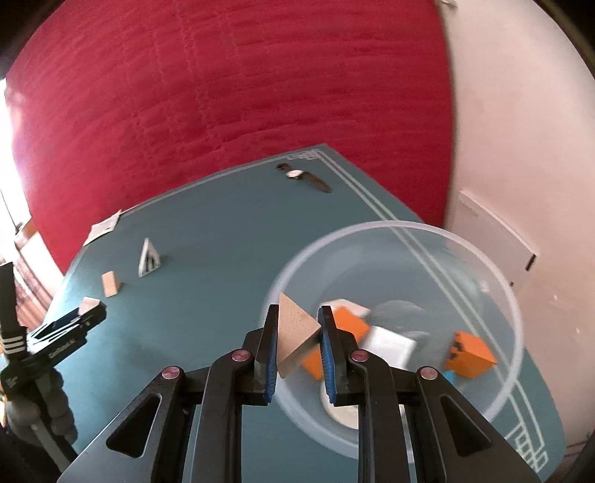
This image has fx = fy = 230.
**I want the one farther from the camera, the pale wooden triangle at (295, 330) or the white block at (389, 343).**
the white block

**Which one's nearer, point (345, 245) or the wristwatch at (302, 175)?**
point (345, 245)

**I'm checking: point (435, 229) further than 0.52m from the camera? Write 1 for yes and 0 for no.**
0

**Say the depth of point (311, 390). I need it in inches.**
roughly 6.1in

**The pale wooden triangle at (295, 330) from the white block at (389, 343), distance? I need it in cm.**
roughly 7.0cm

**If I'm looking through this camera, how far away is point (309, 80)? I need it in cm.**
roughly 47.1cm

